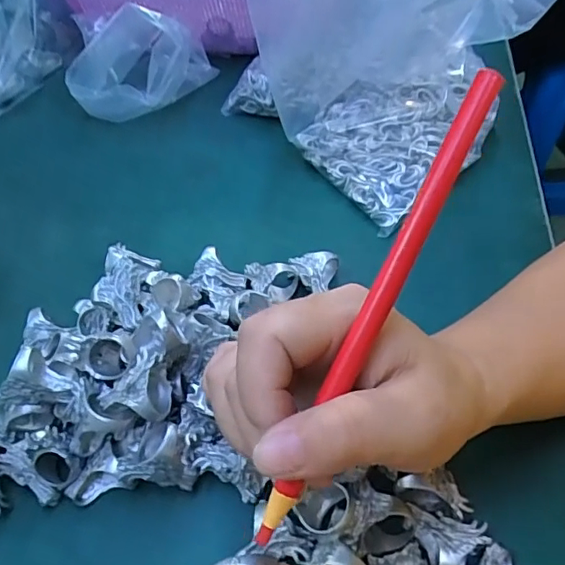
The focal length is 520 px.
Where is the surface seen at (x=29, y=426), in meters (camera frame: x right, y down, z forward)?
(-0.142, 0.081, 0.291)

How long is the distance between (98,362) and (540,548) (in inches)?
9.63

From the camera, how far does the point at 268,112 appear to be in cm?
45.9

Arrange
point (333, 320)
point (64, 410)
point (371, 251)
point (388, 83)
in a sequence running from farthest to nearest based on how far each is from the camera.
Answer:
point (388, 83) → point (371, 251) → point (64, 410) → point (333, 320)

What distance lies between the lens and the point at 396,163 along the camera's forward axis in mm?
388

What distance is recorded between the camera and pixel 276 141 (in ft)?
1.445

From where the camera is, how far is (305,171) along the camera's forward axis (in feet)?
1.379

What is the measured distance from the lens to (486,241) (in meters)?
0.365

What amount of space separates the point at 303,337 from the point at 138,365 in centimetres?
12.6

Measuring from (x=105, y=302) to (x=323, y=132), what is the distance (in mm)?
221

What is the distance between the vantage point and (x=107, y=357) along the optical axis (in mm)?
286

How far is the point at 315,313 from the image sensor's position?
6.83 inches

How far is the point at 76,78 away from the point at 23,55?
0.318ft

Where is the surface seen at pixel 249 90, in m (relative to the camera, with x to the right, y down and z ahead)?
(-0.029, -0.170, 0.460)

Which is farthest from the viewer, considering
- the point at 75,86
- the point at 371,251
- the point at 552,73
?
the point at 552,73

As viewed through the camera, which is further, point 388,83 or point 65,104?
point 65,104

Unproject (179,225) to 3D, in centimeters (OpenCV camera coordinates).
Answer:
(-8.1, -4.5, 41.0)

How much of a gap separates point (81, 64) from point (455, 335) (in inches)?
16.38

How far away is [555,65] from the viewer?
82.7 cm

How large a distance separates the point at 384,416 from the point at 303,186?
0.282 metres

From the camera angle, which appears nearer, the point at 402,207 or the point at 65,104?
the point at 402,207

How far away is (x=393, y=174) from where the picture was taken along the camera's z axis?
386 millimetres

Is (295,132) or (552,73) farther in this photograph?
(552,73)
